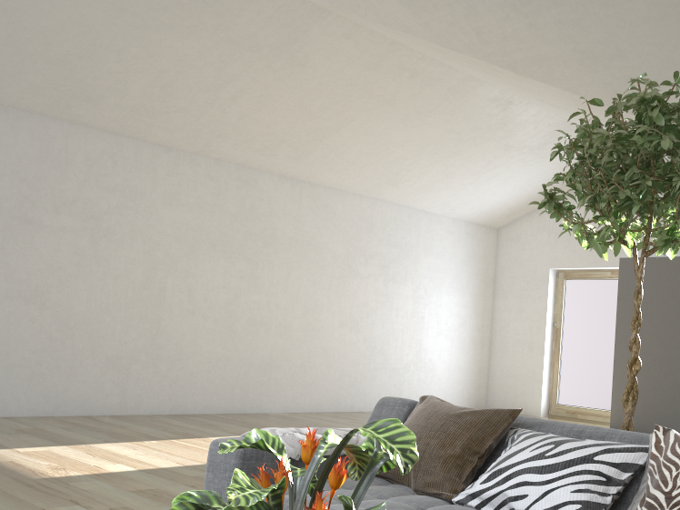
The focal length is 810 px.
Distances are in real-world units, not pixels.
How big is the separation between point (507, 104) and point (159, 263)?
13.5 feet

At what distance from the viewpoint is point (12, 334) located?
7.50 m

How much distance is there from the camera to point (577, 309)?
37.1 feet

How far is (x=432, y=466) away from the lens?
8.97 ft

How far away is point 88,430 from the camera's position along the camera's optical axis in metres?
6.88

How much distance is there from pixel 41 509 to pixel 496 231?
9.33 metres

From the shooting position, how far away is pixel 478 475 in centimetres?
282

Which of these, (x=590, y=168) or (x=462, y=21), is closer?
(x=590, y=168)

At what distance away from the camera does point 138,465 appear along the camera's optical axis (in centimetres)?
530

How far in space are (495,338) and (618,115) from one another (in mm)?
9252

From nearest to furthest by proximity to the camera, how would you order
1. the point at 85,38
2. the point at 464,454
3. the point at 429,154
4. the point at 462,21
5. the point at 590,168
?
the point at 464,454 < the point at 590,168 < the point at 462,21 < the point at 85,38 < the point at 429,154

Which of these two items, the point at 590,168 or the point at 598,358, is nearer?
the point at 590,168

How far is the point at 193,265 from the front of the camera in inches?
345

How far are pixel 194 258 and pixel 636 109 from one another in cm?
637

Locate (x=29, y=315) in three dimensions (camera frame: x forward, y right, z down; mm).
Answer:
(7605, -2827, 556)

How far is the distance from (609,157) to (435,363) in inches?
336

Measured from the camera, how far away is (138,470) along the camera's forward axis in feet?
16.8

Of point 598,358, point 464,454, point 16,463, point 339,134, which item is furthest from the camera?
point 598,358

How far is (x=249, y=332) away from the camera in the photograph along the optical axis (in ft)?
30.2

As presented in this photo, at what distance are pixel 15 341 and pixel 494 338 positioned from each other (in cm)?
700

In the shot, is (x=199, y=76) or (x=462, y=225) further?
(x=462, y=225)

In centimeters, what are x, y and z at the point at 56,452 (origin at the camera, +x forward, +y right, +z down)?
(566, -194, 136)

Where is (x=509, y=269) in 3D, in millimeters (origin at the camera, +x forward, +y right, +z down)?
(12056, 2565, 218)
